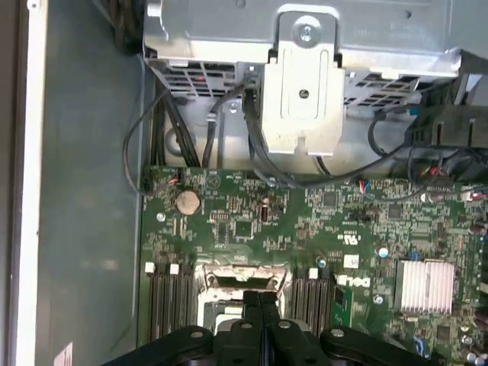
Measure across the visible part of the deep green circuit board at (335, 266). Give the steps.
Actual size ≈ 30.2 cm
Edge pixels: (140, 255), (480, 275)
Apparent size = √((480 − 140)² + (275 − 255)²) = 341 px
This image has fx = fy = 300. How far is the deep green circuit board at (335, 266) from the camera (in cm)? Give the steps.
Distance = focal length × actual size / apparent size = 300 × 30.2 / 341 = 26.6 cm
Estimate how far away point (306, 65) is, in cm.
18.0
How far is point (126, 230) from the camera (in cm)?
23.6
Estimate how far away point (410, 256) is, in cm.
26.2
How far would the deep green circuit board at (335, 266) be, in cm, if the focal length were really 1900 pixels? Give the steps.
Distance = focal length × actual size / apparent size = 1900 × 30.2 / 341 = 168.3 cm
